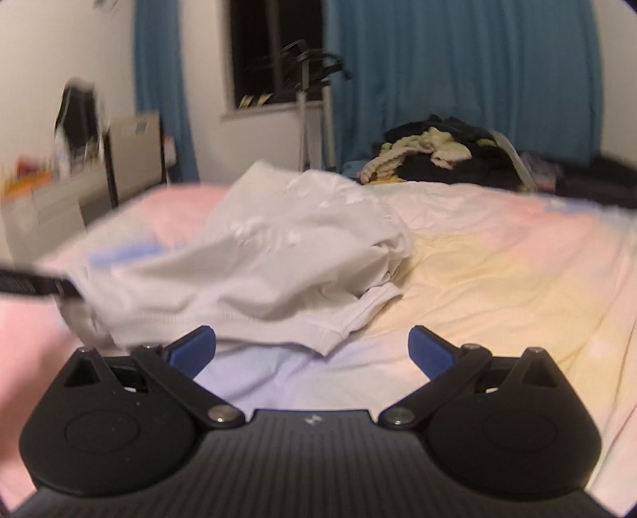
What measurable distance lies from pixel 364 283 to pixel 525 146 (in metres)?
1.585

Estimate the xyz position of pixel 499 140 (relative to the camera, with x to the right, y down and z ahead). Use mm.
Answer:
(818, -517, 1033)

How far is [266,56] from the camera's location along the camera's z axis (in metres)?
1.527

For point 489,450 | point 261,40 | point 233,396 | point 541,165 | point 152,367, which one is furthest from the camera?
point 261,40

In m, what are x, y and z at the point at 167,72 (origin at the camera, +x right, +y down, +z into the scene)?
(-0.937, -1.208, 1.481)

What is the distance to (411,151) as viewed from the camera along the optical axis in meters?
1.197

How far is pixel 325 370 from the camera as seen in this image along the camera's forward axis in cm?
22.4

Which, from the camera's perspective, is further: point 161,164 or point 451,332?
point 161,164

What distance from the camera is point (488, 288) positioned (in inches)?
11.75

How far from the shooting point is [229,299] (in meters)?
0.224

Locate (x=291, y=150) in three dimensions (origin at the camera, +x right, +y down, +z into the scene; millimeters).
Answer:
(-116, -634, 1657)

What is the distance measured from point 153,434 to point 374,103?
1.614 meters

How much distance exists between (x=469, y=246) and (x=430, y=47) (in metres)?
1.362

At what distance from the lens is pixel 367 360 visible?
0.229 metres

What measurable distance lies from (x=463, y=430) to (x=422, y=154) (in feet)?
4.284

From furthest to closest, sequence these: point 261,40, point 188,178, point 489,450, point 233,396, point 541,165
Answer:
1. point 188,178
2. point 261,40
3. point 541,165
4. point 233,396
5. point 489,450

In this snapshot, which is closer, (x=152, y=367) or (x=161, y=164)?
(x=152, y=367)

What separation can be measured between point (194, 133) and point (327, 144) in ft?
3.433

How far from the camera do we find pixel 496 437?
43 mm

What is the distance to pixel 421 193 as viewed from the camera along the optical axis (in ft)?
1.830

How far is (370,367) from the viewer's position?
0.224 m

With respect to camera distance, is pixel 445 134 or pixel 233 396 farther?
pixel 445 134

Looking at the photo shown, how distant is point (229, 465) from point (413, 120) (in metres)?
1.639
